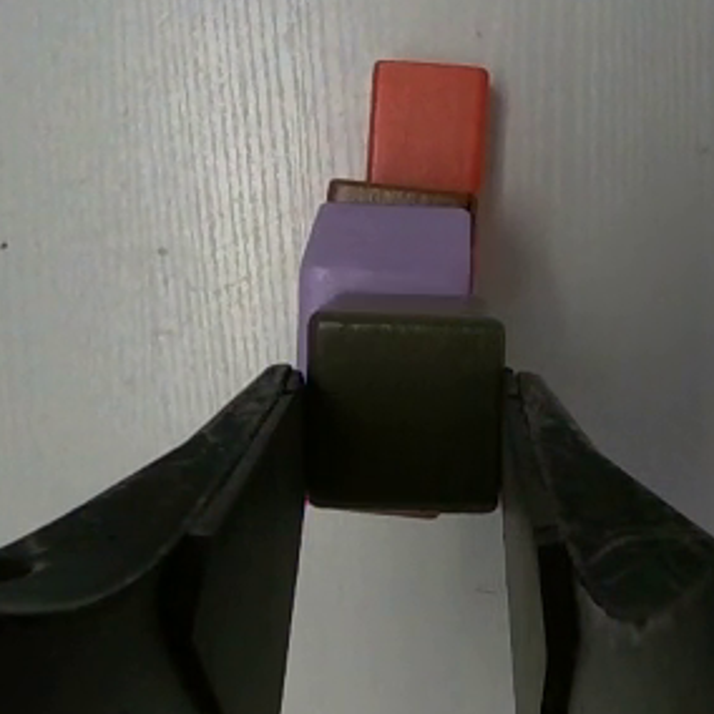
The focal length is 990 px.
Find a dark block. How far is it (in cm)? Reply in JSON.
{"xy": [406, 368], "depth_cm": 14.5}
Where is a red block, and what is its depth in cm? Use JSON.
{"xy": [428, 109], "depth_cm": 25.5}
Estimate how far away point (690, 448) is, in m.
0.292
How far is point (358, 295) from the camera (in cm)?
17.1
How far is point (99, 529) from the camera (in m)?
0.086
